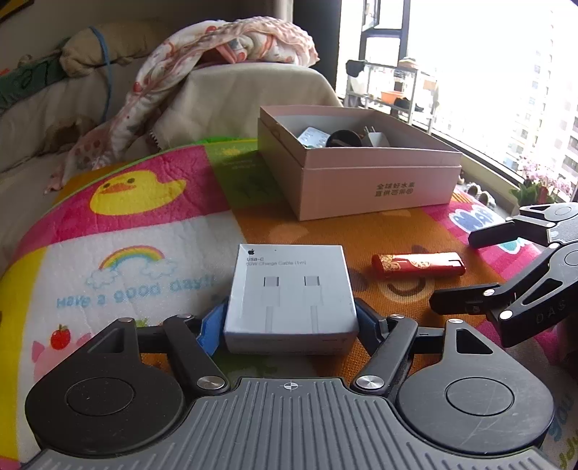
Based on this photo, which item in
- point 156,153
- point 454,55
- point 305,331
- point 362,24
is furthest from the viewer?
point 362,24

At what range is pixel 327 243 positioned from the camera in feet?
0.72

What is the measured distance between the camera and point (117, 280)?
167 mm

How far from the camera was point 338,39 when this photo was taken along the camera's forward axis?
886 millimetres

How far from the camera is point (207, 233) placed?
0.22 metres

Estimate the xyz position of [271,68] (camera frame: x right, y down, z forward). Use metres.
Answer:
(-0.031, -0.297, 0.406)

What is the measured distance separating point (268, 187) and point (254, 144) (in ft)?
0.49

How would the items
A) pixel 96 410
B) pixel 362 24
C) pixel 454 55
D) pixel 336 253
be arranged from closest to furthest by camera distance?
1. pixel 96 410
2. pixel 336 253
3. pixel 454 55
4. pixel 362 24

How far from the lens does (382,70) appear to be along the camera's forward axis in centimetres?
207.8

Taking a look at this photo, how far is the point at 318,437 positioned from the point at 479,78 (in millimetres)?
2670

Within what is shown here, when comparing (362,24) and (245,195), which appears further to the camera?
(362,24)

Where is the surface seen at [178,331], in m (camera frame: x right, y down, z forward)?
(-0.039, 0.033, 0.085)

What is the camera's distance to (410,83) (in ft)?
5.96

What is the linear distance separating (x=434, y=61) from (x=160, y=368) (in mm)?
2876

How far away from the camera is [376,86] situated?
93.63 inches

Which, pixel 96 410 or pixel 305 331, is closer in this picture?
pixel 96 410

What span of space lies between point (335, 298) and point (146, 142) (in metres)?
0.44

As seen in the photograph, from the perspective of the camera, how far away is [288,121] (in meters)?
0.37

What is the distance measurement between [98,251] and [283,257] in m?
0.16

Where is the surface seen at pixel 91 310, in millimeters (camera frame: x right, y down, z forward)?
(-135, 49, 142)

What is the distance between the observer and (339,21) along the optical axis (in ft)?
2.76

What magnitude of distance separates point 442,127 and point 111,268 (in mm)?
2668

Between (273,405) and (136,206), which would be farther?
(136,206)
